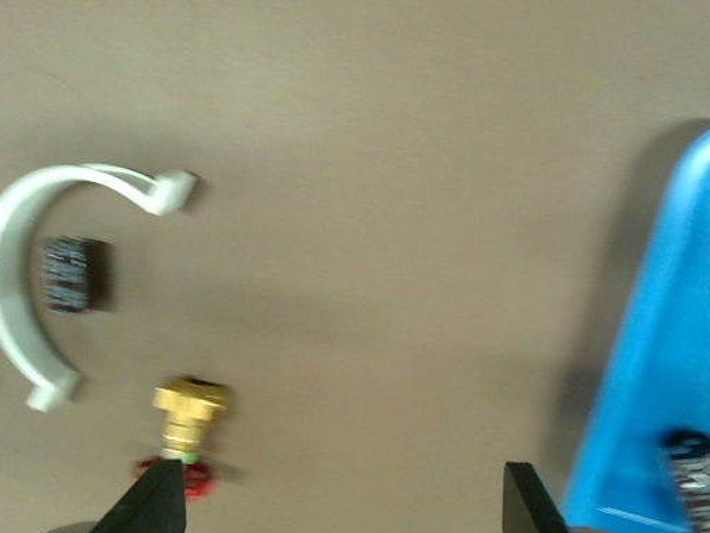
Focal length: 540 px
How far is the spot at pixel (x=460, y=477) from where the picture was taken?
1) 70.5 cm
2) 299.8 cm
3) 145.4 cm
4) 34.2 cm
4)
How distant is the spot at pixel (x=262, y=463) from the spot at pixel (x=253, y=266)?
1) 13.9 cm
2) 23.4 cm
1)
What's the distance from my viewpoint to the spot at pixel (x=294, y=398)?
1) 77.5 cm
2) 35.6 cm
2)
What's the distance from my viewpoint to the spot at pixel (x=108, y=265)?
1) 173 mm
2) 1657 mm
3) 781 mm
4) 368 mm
4)
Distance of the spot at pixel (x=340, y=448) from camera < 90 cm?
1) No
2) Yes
2)
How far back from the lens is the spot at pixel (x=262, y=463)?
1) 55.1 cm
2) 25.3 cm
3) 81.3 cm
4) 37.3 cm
4)
